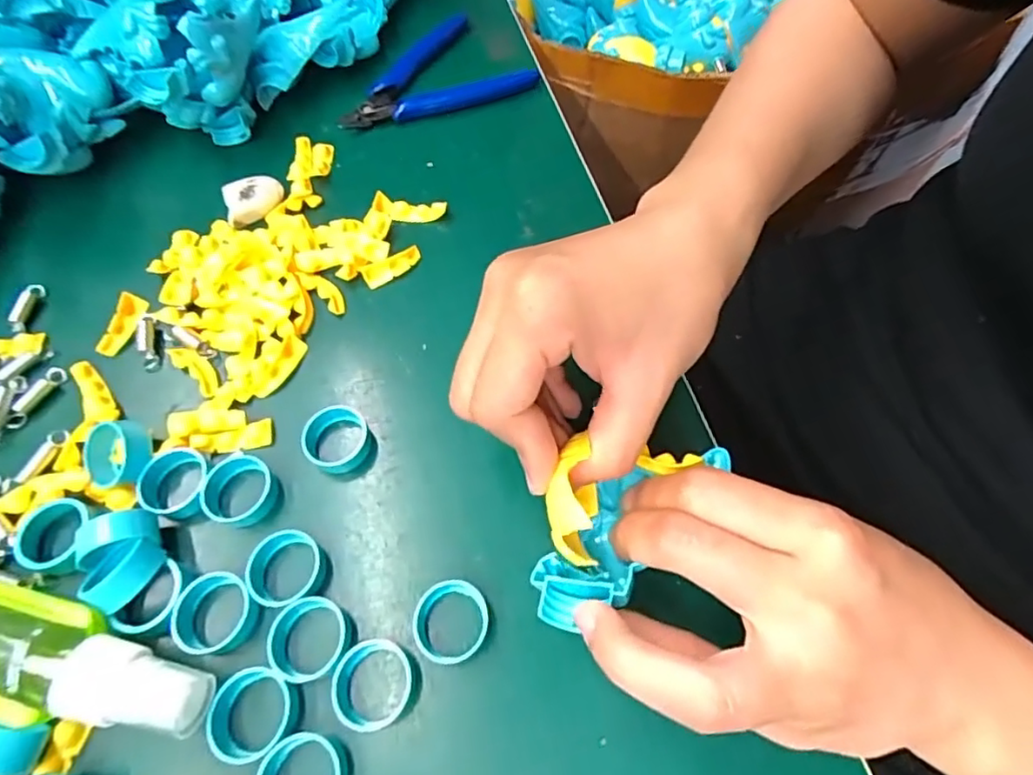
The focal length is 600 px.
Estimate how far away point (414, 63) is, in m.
0.369
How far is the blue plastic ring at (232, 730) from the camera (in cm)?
19.7
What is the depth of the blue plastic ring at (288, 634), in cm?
20.9
